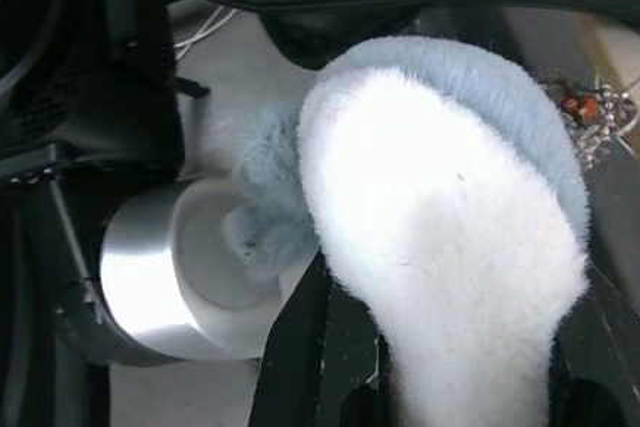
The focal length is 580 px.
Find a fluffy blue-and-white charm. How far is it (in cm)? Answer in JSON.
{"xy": [432, 248], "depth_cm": 6.4}
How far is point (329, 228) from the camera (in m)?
0.07
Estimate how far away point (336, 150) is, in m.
0.07
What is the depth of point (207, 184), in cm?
26.2
